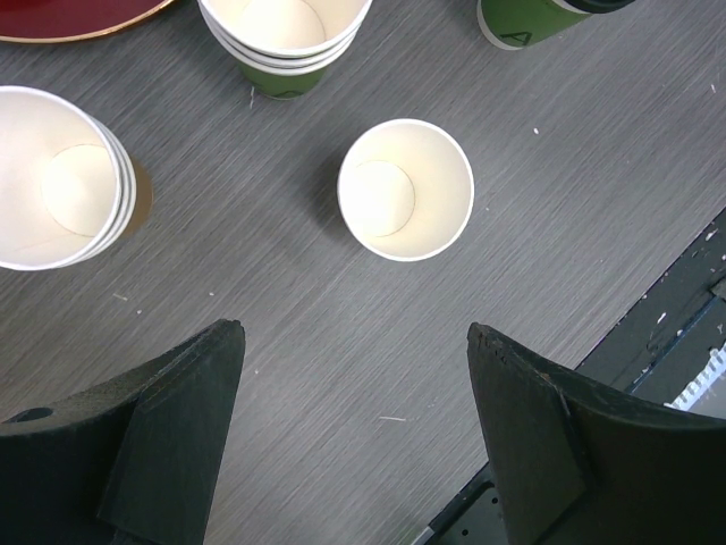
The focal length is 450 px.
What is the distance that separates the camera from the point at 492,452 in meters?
0.121

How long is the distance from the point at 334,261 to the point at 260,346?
9.2 centimetres

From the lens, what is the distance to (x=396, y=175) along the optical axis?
0.361 m

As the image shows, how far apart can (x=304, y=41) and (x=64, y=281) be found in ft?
0.816

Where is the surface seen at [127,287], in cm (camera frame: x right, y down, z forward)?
(-18.1, 1.0, 33.9)

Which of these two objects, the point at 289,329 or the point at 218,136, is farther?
the point at 289,329

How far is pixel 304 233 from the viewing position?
0.360 meters

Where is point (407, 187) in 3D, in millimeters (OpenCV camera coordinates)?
(36, -71, 364)

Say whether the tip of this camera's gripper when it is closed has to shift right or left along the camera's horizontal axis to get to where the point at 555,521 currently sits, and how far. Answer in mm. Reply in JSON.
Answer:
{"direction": "right", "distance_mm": 39}

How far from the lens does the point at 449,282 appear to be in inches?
15.25

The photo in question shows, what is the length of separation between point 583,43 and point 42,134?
1.367ft

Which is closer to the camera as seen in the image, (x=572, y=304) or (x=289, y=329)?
(x=289, y=329)

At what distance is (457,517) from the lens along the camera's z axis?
0.413 m

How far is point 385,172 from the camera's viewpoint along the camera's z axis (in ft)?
1.176

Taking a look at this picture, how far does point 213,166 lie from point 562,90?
30.3cm

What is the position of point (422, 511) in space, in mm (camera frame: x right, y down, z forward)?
(54, 218, 407)

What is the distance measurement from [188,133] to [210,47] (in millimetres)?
66

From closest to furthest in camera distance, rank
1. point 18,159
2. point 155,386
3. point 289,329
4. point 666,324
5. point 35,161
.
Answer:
point 155,386 < point 18,159 < point 35,161 < point 289,329 < point 666,324

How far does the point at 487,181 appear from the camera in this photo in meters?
0.383

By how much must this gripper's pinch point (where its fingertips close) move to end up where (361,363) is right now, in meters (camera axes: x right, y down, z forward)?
(0.001, 0.058, 0.231)

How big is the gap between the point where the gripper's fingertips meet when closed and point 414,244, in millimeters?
170

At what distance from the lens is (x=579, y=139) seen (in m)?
0.395

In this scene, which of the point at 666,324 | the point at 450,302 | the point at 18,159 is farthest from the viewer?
the point at 666,324

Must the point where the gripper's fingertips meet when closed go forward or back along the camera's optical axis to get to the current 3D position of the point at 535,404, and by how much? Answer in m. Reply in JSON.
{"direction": "back", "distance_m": 0.058}

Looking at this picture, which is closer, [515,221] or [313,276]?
[313,276]

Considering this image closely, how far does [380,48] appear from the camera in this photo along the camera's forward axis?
35.5cm

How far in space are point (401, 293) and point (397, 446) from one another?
5.43 inches
